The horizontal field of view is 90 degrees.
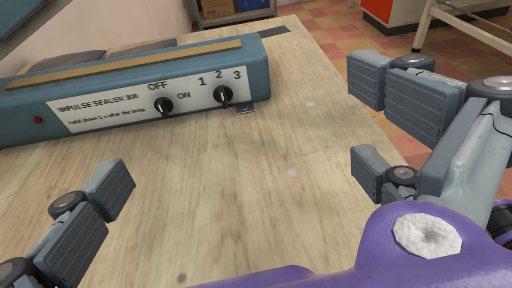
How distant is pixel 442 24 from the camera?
7.600ft

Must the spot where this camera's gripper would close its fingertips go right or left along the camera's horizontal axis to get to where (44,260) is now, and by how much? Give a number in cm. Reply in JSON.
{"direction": "left", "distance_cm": 6.1}

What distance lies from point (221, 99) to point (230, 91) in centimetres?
1.7

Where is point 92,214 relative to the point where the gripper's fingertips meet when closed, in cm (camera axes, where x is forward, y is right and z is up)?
(-3.4, -6.1, -3.0)

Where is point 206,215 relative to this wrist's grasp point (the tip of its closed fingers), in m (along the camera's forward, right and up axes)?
(0.099, -0.037, -0.067)

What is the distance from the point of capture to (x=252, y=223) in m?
0.234

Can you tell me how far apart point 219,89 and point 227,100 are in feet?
0.073

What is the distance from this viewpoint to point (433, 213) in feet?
0.119

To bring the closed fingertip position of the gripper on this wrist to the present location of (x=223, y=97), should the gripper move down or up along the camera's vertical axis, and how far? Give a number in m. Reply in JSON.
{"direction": "up", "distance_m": 0.058}

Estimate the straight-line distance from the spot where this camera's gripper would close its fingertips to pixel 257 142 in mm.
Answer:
162

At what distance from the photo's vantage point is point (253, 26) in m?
0.569

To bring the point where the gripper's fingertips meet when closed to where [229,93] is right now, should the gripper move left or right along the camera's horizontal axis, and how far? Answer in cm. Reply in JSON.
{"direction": "left", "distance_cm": 2.3}

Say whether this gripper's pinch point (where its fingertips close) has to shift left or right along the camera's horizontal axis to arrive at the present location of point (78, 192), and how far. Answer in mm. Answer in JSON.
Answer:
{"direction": "left", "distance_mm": 71}

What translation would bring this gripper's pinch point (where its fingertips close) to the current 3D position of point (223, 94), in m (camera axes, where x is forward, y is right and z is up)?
(0.165, -0.029, 0.062)

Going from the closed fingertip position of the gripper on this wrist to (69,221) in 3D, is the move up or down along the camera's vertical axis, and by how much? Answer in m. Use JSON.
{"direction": "down", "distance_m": 0.029}

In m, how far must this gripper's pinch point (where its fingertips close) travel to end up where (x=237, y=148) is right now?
0.159

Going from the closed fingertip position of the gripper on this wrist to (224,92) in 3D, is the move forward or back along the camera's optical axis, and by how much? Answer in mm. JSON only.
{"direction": "forward", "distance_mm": 165}

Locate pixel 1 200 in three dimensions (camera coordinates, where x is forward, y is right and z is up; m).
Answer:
(0.293, -0.290, -0.064)

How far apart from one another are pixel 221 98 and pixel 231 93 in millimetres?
18

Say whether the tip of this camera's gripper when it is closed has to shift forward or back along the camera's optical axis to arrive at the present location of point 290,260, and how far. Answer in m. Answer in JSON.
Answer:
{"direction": "forward", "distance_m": 0.060}
